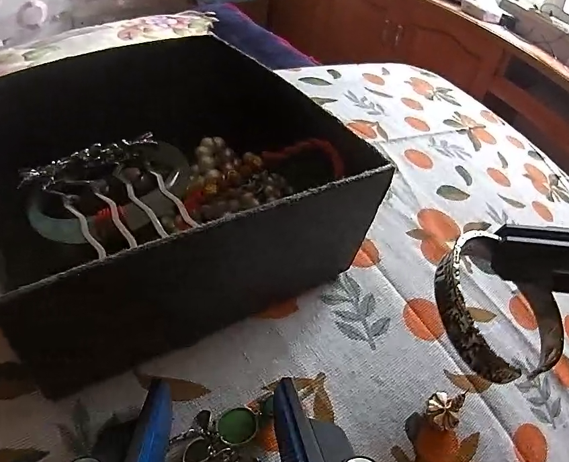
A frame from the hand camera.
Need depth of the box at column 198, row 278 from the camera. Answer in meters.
I'd say 0.109 meters.
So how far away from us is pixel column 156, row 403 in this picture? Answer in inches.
Around 3.7 inches.
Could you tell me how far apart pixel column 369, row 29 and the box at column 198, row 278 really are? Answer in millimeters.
Best guess: 1532 millimeters.
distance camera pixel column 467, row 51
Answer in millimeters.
Approximately 1141 millimeters.
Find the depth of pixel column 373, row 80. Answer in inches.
Looks like 13.4 inches.
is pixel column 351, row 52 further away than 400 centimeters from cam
no
